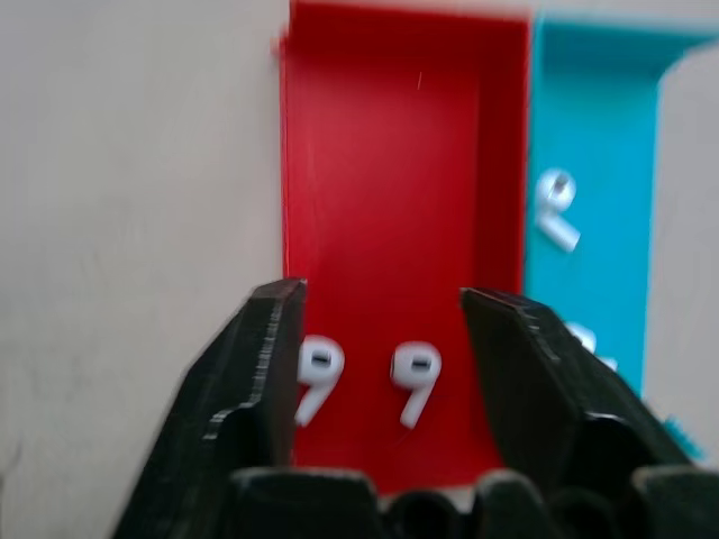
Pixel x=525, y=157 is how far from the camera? 15.5 cm
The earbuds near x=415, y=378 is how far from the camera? 16.2 cm
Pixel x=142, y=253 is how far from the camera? 14.4 cm
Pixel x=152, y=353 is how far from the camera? 14.5 cm
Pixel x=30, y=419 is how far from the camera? 13.8 cm
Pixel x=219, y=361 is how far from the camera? 6.7 cm
